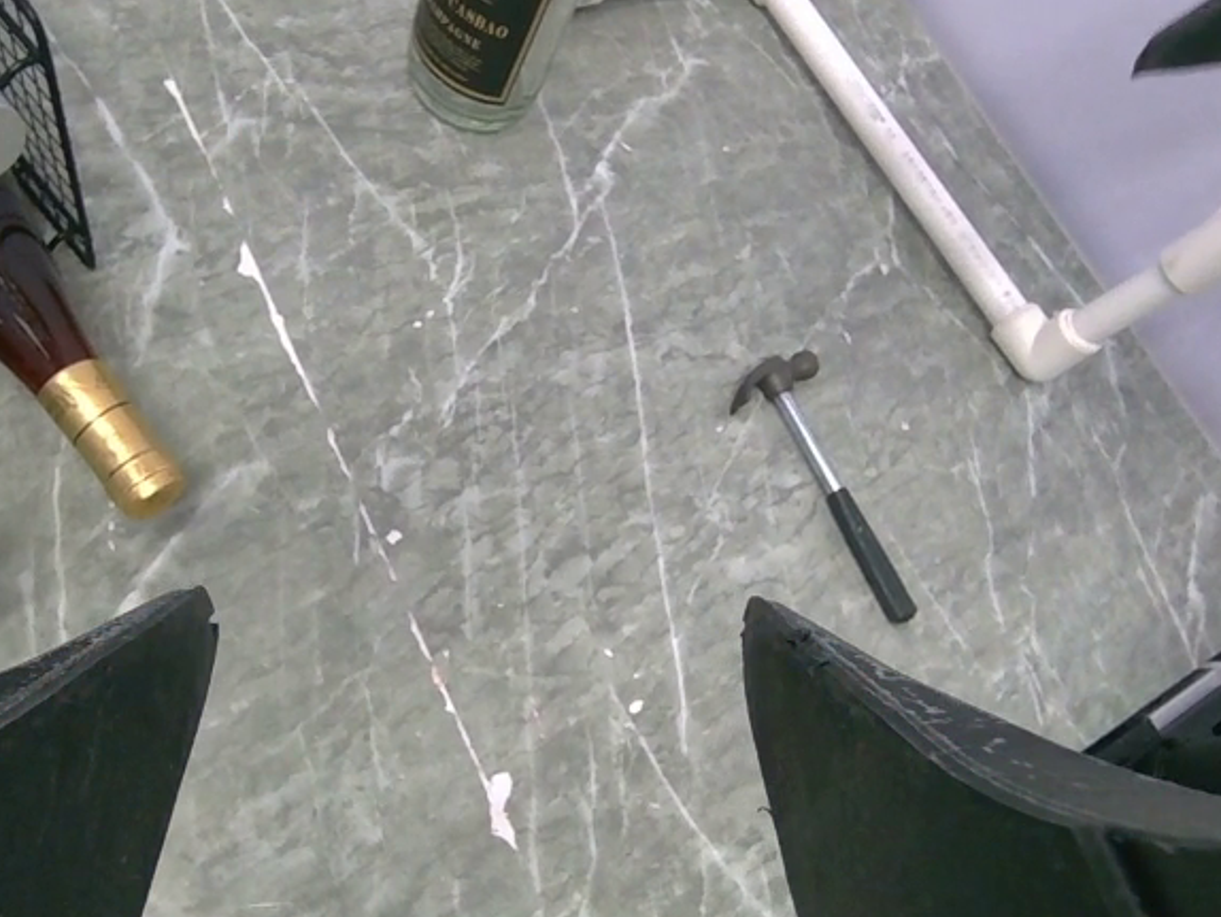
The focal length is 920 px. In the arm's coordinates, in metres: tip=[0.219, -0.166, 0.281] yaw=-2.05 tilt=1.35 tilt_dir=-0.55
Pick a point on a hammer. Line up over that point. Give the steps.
Hammer: at (781, 373)
Where the gripper would land: (294, 815)
Offset right in the image ≈ 0.249 m
Offset up in the image ≈ 0.256 m
Image right, in the arm's axes = (cos(yaw), sin(yaw)) = (cos(-2.05), sin(-2.05)) = (-0.461, -0.887)
Image up, in the arm's axes = (-sin(yaw), cos(yaw)) = (0.887, -0.461)
Move = offset right × image right + offset up × image up = 0.249 × (-0.461, -0.887) + 0.256 × (0.887, -0.461) = (0.112, -0.339) m
Target = tip + move = (0.219, -0.166) + (0.112, -0.339) = (0.331, -0.505) m
Distance to move = √(0.112² + (-0.339)²) = 0.357 m
Lined up before the move (within 0.02 m)? 0.357 ≥ 0.02, so no
